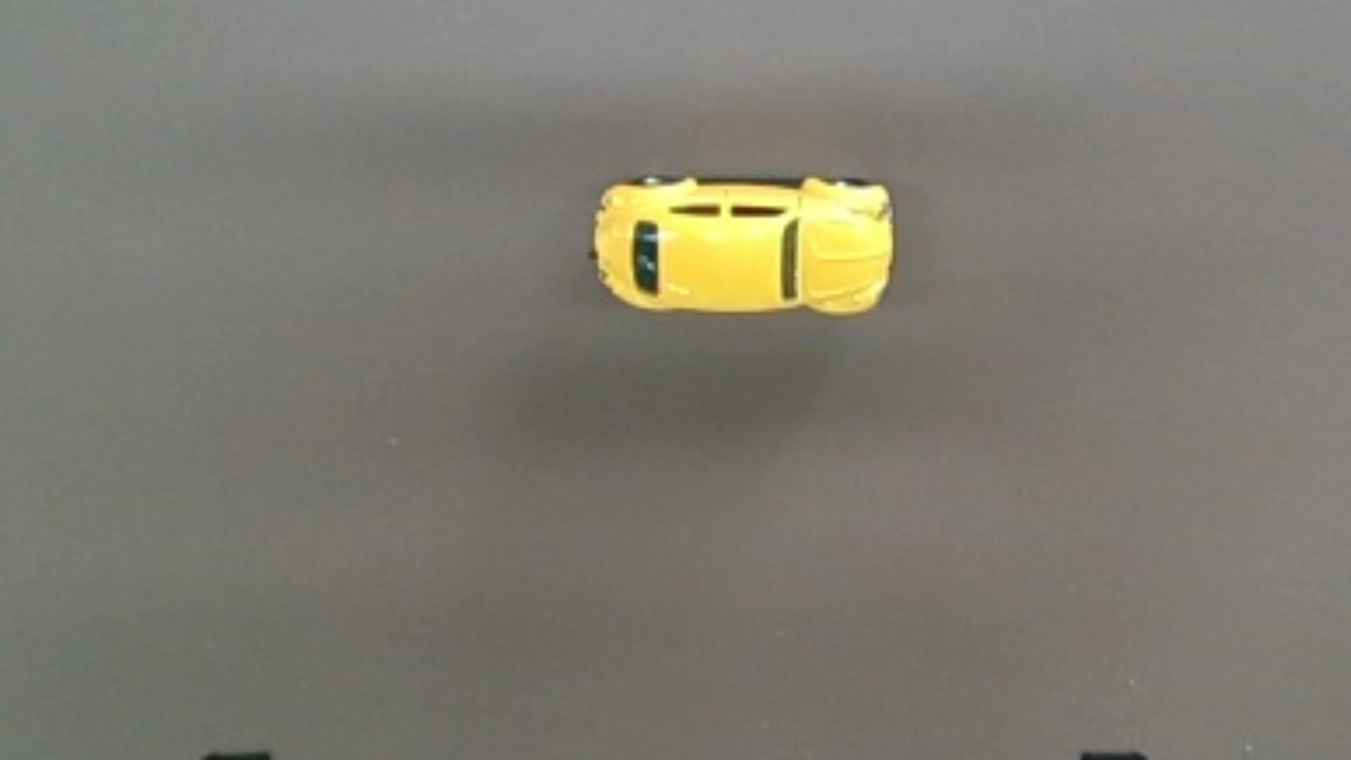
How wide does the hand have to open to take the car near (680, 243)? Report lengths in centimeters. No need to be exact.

5cm

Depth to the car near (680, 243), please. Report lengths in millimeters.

464mm

